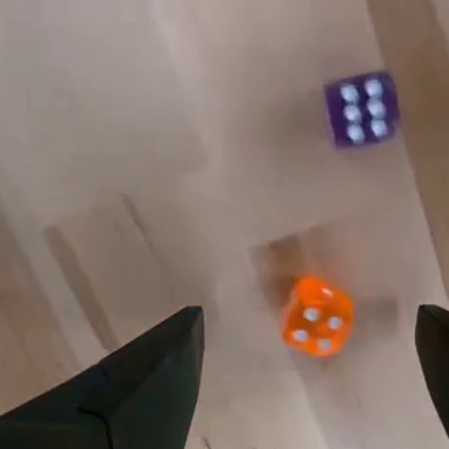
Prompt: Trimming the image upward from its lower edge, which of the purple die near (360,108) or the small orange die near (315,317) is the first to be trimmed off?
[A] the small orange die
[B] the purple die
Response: A

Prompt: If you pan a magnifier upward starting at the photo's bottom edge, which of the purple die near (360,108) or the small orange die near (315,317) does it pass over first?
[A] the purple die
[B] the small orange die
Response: B

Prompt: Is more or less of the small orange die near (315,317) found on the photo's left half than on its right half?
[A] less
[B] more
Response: A

